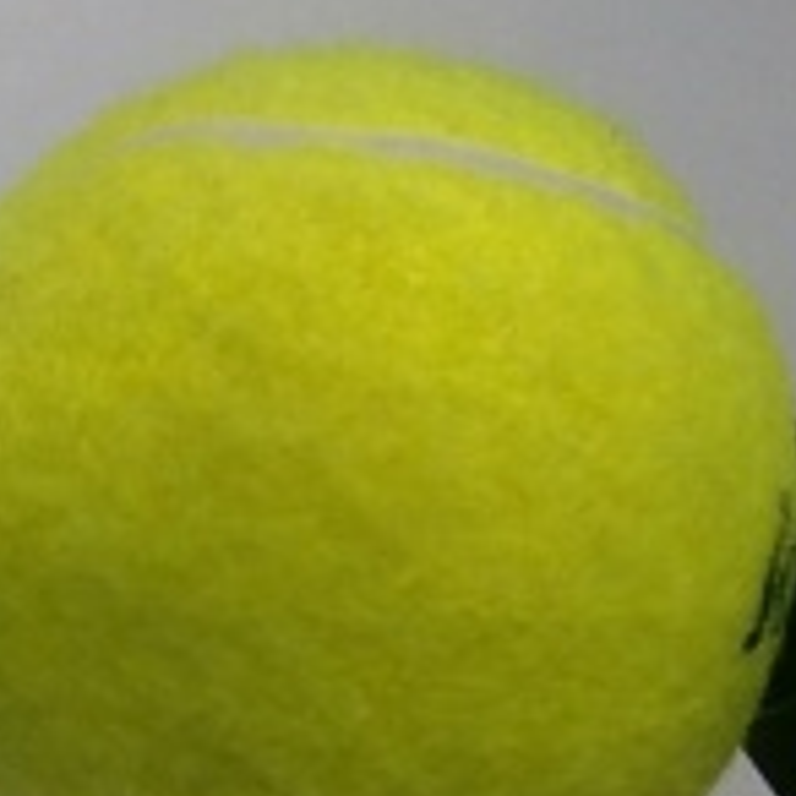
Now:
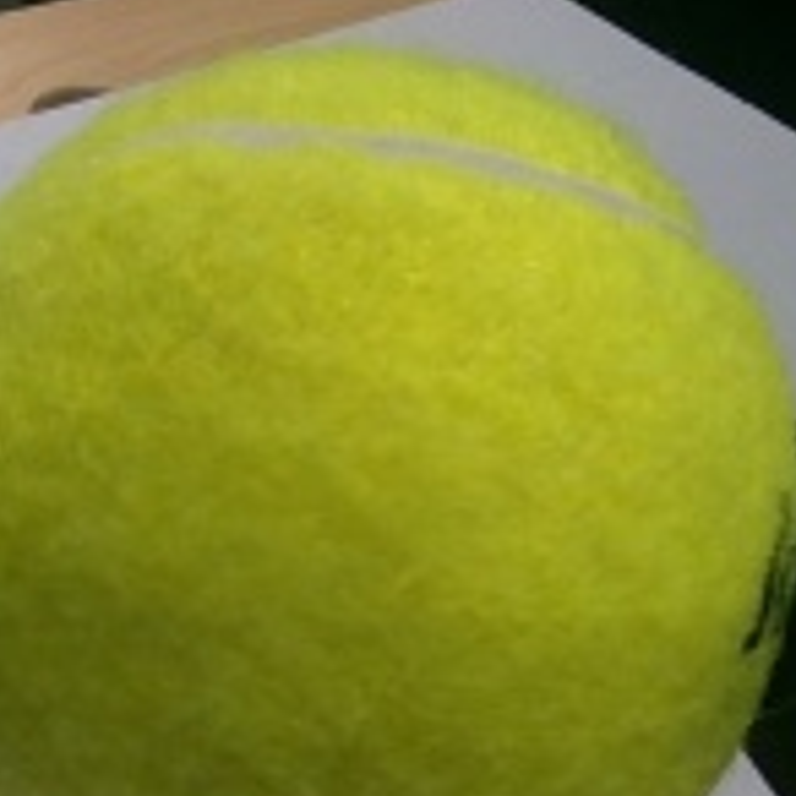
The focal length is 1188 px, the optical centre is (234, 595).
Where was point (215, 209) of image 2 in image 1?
moved
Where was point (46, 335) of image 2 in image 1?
moved
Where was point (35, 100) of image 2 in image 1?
out of view
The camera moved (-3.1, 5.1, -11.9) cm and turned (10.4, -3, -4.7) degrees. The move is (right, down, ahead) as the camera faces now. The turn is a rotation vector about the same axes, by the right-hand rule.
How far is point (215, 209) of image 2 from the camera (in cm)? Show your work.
In image 1: it moved, so can't triangulate
Depth ≈ 7.5 cm
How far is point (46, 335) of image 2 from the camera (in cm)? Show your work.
In image 1: it moved, so can't triangulate
Depth ≈ 7.7 cm
